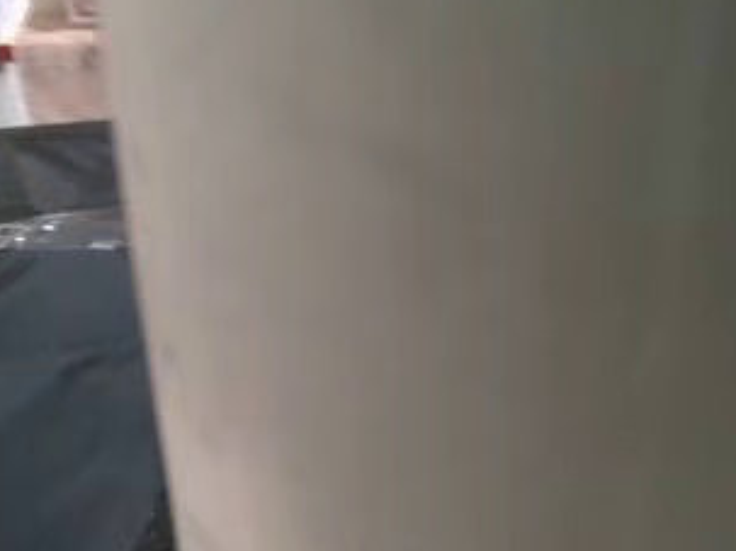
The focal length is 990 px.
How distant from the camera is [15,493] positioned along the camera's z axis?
1.107 ft

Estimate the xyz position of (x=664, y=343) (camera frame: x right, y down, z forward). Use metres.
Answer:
(0.016, 0.004, 0.051)

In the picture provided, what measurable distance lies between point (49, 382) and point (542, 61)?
0.384m

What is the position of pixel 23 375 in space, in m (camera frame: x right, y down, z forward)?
(-0.142, 0.041, 0.407)

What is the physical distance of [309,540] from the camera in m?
0.059

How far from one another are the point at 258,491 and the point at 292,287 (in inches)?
0.54

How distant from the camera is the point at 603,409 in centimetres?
5.2

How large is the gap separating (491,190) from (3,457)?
343 mm

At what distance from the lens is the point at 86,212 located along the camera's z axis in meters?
0.562

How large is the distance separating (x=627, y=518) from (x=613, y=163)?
20 mm

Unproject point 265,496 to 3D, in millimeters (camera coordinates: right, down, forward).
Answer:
(-6, 14, 60)

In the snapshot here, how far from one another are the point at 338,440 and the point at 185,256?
15mm

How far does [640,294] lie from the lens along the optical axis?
0.166 ft

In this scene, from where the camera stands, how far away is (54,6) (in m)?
1.031

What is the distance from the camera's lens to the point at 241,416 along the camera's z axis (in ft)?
0.196

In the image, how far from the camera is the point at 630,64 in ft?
0.159

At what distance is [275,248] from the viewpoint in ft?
0.182
